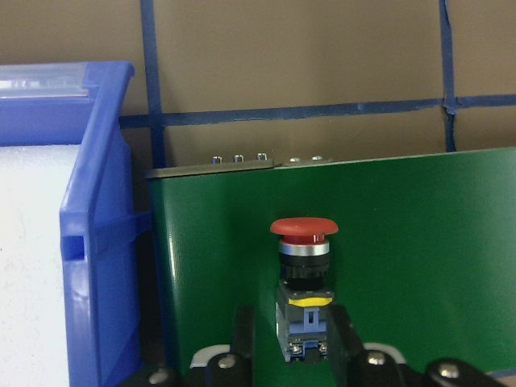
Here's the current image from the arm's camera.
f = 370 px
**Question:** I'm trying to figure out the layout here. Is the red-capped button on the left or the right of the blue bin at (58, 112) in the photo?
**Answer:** right

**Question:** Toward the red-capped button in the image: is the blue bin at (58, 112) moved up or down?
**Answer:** down

